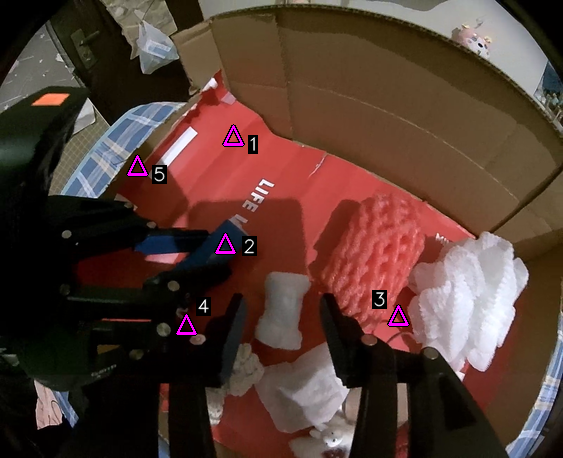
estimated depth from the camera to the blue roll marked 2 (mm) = 145
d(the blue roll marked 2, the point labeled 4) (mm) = 72
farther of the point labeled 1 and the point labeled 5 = point labeled 1
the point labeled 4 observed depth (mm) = 147
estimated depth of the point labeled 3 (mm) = 134
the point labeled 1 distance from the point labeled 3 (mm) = 204
